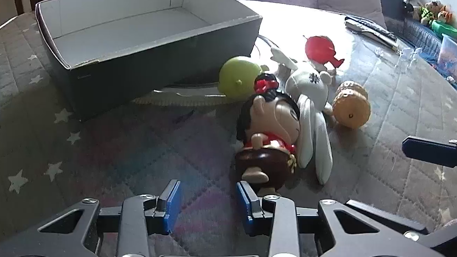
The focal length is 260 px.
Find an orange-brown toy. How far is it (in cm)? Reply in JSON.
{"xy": [351, 105], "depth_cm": 24.8}
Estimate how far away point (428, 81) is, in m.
0.401
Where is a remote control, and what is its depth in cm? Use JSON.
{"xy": [370, 31], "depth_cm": 54.0}
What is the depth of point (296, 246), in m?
0.070
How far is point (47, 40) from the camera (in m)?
0.223
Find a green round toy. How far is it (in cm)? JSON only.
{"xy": [240, 76], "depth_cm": 25.5}
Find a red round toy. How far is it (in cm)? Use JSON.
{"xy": [321, 49], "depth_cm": 32.2}
